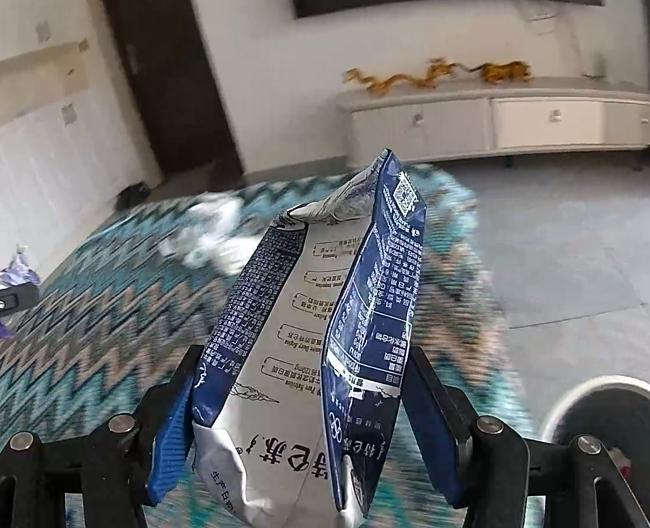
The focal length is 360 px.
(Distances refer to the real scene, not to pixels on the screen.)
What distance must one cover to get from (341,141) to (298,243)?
170.3 centimetres

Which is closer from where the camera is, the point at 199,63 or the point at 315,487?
the point at 315,487

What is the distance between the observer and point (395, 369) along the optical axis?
0.099m

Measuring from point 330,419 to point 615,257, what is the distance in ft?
4.036

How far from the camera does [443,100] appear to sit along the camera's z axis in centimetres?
128.8

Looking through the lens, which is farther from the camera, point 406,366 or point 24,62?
point 24,62

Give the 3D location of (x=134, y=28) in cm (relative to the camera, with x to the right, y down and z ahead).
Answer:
(-136.6, -173.1, 196.1)

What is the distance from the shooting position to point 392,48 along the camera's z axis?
1.419 m

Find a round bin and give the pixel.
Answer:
(619,442)

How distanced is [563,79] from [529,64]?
7.52 inches

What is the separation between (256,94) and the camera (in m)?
1.643

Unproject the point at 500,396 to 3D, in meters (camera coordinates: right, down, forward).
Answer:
(0.113, 0.085, 0.202)

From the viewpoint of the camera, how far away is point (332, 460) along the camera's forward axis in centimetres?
7.8

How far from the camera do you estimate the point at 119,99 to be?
214.7 cm

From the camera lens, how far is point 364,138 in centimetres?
142.5

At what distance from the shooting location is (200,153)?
2.521 meters
